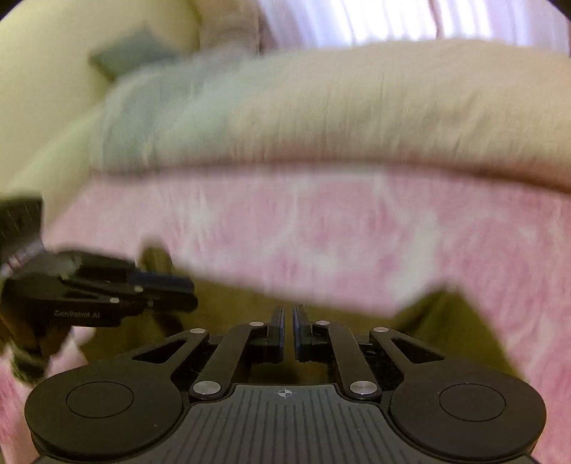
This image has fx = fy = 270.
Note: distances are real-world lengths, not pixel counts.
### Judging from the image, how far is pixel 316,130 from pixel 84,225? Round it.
59 cm

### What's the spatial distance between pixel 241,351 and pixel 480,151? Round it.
30 cm

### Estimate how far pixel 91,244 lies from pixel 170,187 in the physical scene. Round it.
21 cm

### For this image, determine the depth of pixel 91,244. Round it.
44 cm

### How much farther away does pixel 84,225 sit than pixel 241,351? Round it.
46 cm

